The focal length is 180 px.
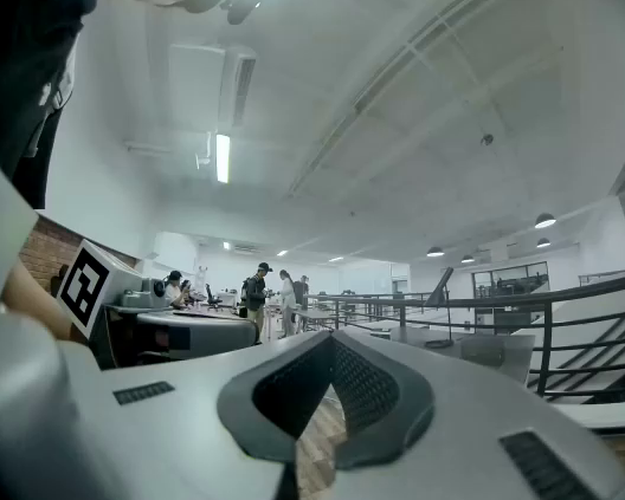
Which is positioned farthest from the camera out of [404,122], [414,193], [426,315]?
[426,315]

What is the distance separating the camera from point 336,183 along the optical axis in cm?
404.8

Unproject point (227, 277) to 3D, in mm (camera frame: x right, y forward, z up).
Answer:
(-3078, 6275, -982)

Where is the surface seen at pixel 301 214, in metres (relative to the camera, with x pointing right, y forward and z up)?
(-0.300, 4.636, 0.925)

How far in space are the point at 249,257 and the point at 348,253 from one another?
368.5 cm

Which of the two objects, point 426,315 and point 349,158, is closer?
point 349,158

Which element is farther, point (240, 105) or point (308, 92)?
point (308, 92)

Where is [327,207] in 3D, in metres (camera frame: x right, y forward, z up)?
(0.396, 4.831, 1.173)

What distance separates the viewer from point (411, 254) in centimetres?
536.2

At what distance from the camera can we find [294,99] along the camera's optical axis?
2029 mm

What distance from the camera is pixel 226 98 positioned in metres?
1.498

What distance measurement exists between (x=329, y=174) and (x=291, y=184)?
88.9 cm

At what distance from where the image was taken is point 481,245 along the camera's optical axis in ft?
16.155

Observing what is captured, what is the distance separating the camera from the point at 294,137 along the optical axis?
2.689 meters

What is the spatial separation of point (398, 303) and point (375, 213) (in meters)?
3.748

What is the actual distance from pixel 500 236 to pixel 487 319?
401.6cm

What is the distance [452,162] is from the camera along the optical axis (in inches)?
111.30

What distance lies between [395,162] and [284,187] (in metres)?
2.504

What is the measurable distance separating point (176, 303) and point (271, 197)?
10.227ft

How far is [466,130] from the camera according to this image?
6.708 feet

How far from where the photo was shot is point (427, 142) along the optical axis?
2.531 metres

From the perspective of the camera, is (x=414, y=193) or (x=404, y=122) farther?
(x=414, y=193)

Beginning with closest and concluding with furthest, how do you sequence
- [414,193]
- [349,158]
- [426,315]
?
[349,158]
[414,193]
[426,315]
